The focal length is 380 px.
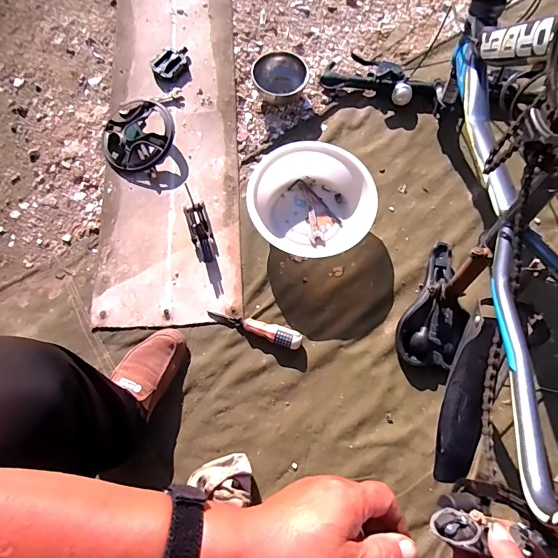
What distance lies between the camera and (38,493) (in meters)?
0.23

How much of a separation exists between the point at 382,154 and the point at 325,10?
426mm

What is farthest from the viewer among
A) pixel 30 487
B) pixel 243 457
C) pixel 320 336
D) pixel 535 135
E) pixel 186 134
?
pixel 186 134

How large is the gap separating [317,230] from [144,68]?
567 mm

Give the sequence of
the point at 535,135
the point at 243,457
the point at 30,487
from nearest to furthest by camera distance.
the point at 30,487
the point at 535,135
the point at 243,457

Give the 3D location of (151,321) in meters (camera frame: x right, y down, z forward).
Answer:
(-0.256, 0.086, 0.767)

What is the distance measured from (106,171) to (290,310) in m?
0.52

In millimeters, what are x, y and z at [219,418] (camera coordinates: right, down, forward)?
(-111, 260, 714)

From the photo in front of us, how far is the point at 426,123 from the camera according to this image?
34.65 inches

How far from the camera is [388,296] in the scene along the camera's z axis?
2.552 ft

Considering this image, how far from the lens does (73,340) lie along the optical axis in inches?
30.01

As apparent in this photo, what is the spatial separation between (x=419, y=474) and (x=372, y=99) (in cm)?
81.2

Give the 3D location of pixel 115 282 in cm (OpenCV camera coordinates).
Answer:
(-33.6, 0.6, 78.6)

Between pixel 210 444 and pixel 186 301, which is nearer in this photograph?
pixel 210 444

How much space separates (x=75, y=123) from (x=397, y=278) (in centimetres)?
80.9

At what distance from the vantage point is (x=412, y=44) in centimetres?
95.6

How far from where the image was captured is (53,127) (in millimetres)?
888

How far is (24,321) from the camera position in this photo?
0.78 meters

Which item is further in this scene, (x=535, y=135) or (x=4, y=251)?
(x=4, y=251)

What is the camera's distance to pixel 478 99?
0.66 metres

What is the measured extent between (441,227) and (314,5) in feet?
2.16

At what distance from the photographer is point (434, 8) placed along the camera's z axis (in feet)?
3.23

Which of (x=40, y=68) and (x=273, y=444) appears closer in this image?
(x=273, y=444)
